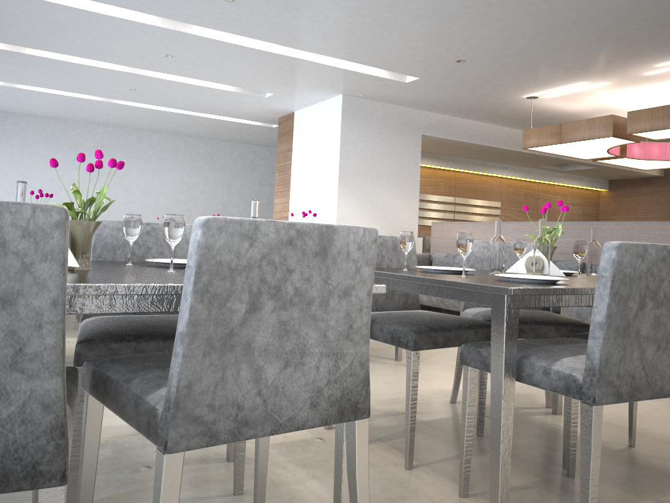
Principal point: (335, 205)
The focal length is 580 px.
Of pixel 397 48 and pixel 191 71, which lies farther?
pixel 191 71

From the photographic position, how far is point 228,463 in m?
1.86

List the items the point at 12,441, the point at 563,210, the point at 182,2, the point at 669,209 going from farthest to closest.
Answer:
the point at 669,209 > the point at 182,2 > the point at 563,210 > the point at 12,441

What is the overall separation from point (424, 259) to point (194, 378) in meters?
5.78

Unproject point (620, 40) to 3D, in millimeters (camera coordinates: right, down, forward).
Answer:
(2381, -1374, 4822)

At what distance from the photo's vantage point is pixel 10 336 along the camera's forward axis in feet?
2.46

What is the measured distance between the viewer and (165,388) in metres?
1.02

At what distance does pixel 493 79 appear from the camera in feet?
20.0

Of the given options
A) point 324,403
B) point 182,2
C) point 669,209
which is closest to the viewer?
point 324,403

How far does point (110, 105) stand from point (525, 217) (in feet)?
23.7

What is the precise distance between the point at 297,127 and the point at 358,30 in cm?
325

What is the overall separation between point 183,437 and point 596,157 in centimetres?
720

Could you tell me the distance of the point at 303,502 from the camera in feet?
5.28

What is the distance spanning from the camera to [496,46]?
5095 mm

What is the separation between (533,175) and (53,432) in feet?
34.1

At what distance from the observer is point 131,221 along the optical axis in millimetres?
1546

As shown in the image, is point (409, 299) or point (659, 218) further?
point (659, 218)

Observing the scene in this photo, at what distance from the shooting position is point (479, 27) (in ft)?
15.3

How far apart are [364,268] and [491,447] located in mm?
703

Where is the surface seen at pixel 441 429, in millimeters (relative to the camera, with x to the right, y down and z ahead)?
(424, 889, 2304)

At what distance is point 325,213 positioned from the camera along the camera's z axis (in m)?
7.17

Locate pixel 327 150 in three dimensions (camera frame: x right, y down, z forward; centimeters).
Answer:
(-9, -69, 725)
